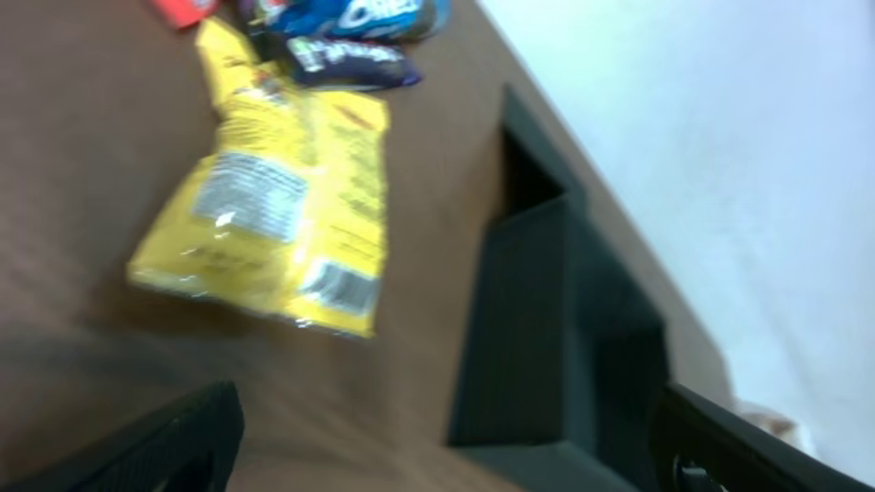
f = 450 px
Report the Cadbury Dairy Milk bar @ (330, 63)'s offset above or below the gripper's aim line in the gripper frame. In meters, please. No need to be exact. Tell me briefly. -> Shift 0.05 metres up.
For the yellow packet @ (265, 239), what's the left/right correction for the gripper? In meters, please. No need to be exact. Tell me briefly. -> Estimate: 0.07 metres to the left.
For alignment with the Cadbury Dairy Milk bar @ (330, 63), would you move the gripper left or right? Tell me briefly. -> Looks like left.
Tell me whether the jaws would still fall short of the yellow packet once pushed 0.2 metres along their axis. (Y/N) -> N
